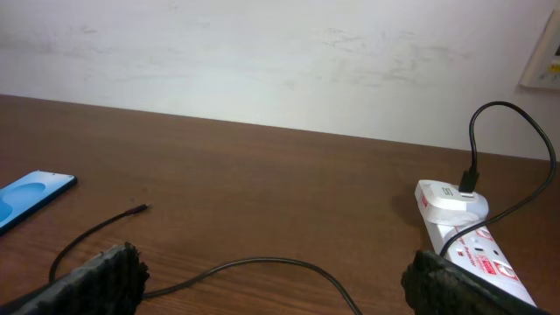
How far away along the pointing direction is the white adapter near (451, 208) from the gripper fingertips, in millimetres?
201 millimetres
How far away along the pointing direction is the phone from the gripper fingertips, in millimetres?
248 millimetres
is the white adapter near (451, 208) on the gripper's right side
Yes
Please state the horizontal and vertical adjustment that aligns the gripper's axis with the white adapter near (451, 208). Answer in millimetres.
Right 200 millimetres / down 118 millimetres
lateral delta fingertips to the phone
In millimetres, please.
Left 333 millimetres
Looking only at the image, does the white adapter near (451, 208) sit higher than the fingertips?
Yes
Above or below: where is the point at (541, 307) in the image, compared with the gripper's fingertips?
Below
